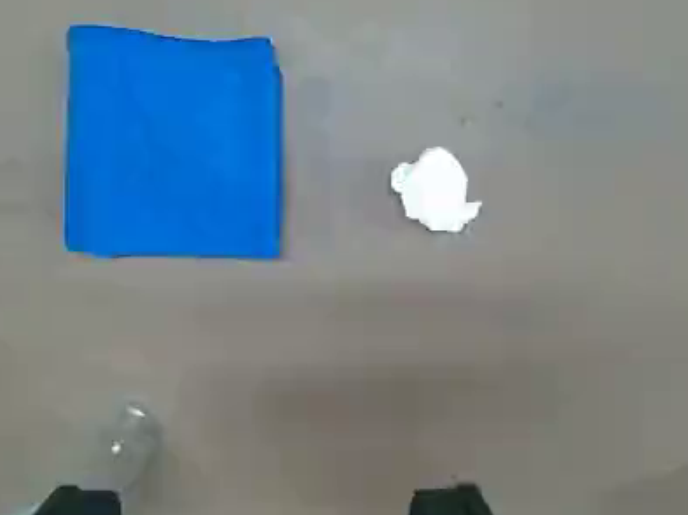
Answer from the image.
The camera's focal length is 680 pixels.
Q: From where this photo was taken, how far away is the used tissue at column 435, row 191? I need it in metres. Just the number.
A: 0.592
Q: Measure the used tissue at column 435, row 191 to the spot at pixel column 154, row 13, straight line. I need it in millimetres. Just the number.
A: 284
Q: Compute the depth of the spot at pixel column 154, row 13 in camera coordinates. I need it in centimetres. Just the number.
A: 57.5
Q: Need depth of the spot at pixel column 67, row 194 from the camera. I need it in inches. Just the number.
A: 22.2
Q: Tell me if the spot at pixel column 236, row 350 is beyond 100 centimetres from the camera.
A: No.
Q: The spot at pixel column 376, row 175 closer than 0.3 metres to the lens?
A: No.
